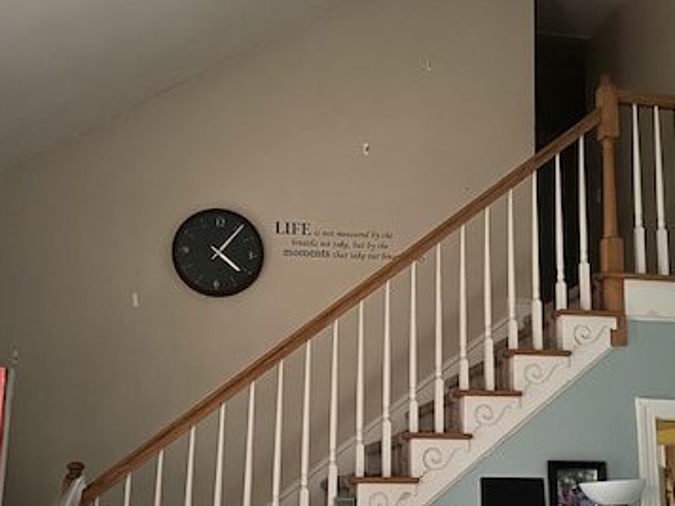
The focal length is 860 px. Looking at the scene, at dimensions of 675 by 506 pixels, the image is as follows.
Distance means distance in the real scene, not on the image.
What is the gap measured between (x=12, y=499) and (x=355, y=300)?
2.07m

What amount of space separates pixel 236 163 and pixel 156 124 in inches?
18.9

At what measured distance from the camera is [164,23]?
4389 mm

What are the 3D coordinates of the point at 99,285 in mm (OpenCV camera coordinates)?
(-1246, 175, 4581)

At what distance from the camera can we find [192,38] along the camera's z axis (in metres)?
4.65

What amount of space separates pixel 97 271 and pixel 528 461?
246 centimetres

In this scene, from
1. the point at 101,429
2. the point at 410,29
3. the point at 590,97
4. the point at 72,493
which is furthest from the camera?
the point at 590,97

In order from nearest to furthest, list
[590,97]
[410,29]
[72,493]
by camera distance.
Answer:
1. [72,493]
2. [410,29]
3. [590,97]

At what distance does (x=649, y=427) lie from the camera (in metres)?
3.60

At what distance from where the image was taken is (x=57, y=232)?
463 centimetres

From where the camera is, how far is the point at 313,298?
15.4ft

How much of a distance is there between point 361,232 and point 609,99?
5.14ft

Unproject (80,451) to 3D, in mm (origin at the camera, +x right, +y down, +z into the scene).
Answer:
(-1295, 1008, 4338)

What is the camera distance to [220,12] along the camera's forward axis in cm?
460

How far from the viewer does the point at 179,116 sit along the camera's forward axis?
4885mm

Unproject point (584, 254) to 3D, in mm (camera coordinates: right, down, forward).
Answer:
(1079, 9, 3696)

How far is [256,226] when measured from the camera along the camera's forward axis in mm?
4779

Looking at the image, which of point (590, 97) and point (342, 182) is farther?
point (590, 97)

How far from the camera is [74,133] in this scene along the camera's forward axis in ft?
15.6

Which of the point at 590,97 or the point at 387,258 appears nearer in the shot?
the point at 387,258

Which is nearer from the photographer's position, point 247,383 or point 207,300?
point 247,383

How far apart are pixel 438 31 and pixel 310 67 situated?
0.84m

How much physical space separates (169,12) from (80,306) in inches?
61.1
